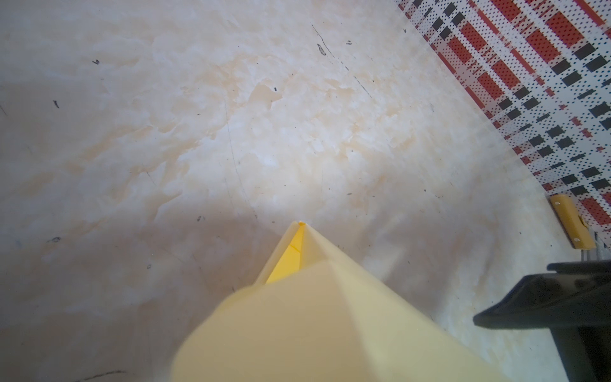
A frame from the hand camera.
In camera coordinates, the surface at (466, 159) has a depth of 38 cm.
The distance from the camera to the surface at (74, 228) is 13 cm.
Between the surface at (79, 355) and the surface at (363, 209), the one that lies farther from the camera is the surface at (363, 209).
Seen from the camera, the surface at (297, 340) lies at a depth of 7 cm.
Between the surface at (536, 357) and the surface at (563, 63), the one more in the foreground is the surface at (536, 357).
